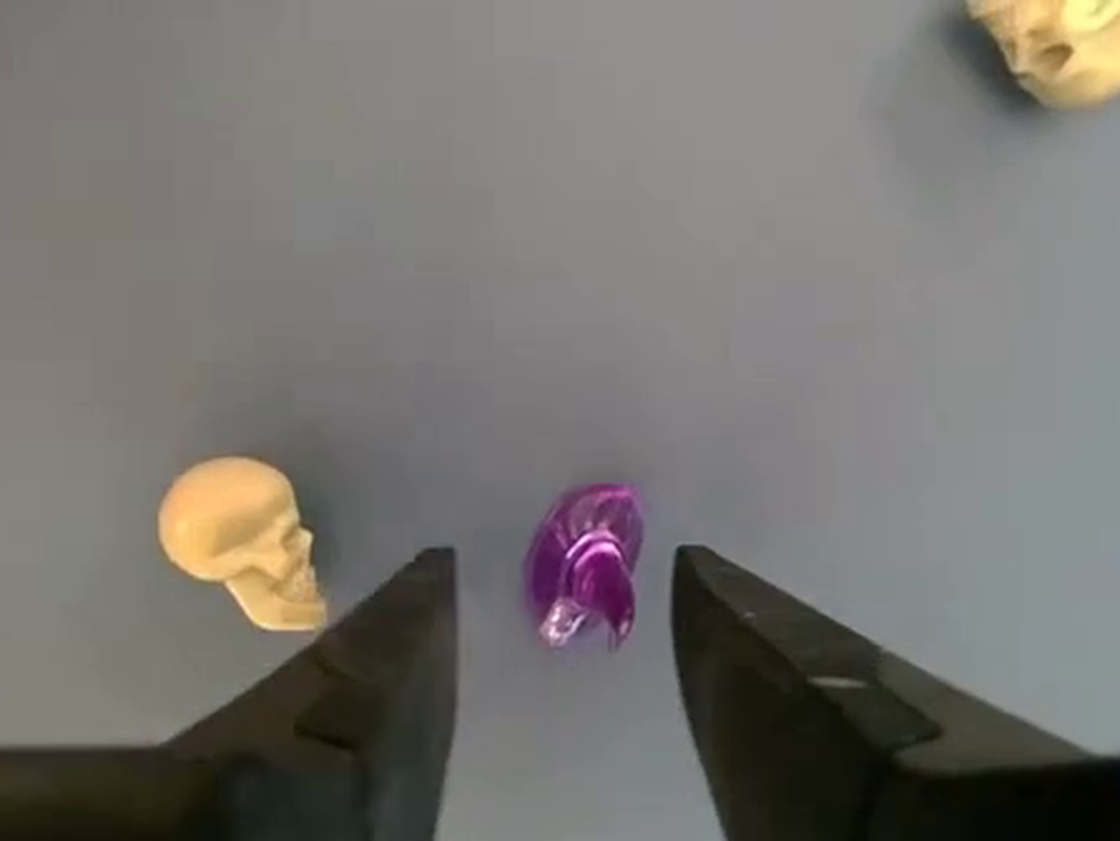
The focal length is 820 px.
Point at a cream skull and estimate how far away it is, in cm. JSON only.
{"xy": [242, 538], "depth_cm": 9.5}
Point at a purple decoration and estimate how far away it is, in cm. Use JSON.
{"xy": [586, 563], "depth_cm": 11.0}
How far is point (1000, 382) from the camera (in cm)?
11.7
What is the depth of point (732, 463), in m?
0.12
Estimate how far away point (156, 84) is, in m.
0.10
